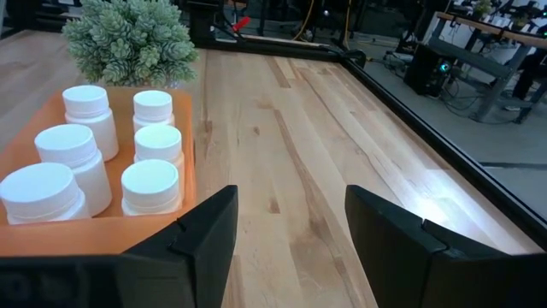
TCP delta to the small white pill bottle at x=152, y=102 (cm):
11 to the left, then 1 up, then 14 forward
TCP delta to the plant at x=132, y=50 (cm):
17 to the left, then 5 up, then 24 forward
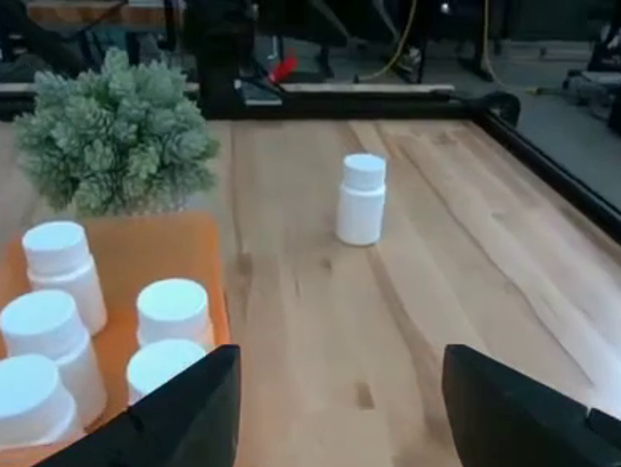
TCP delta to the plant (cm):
14 to the left, then 2 up, then 28 forward
